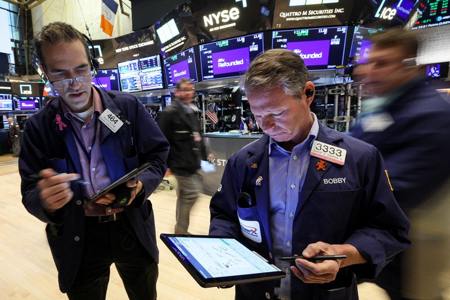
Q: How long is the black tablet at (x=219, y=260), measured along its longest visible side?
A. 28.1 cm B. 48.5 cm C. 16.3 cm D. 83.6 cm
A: A
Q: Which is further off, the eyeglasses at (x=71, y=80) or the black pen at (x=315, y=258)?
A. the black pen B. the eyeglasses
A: B
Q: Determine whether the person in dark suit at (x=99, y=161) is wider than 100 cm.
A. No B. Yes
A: A
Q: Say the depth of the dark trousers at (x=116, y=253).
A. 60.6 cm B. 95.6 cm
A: B
